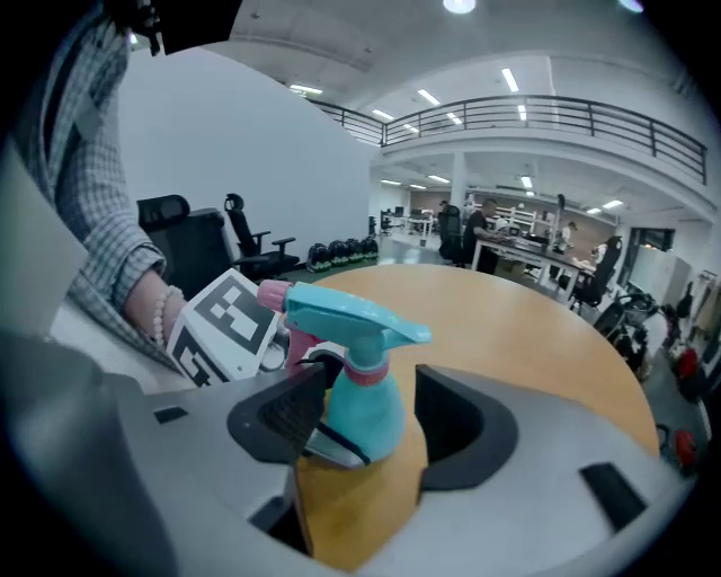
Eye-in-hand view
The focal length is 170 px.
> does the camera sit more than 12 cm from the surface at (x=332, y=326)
no
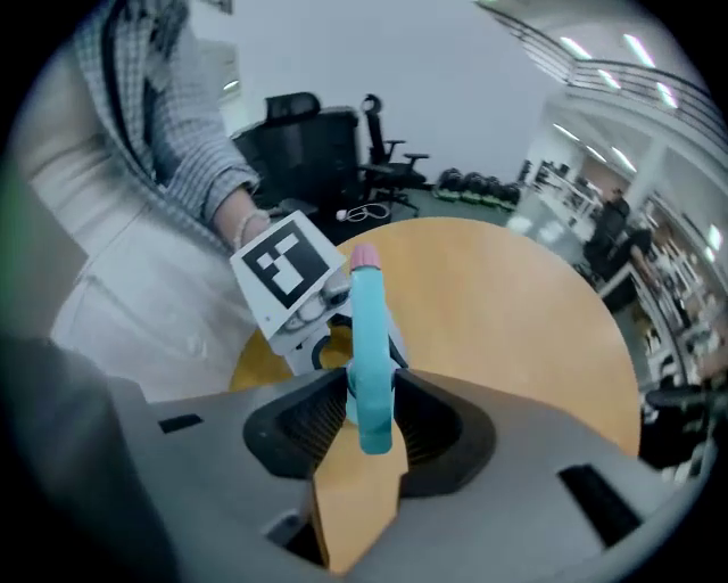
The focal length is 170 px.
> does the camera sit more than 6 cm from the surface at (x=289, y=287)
yes
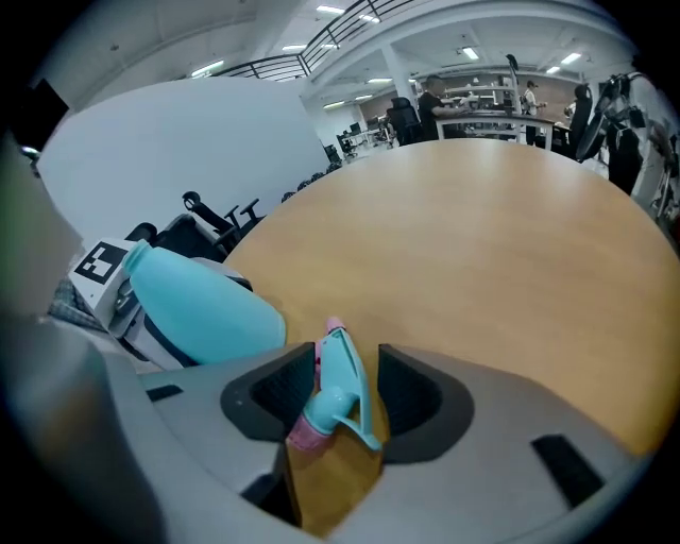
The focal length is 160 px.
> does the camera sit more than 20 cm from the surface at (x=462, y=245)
no
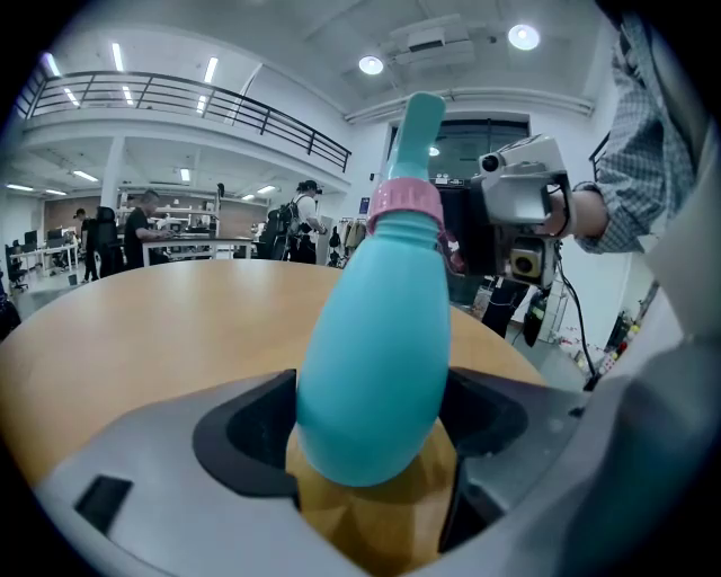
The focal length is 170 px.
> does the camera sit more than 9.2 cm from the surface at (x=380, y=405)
no
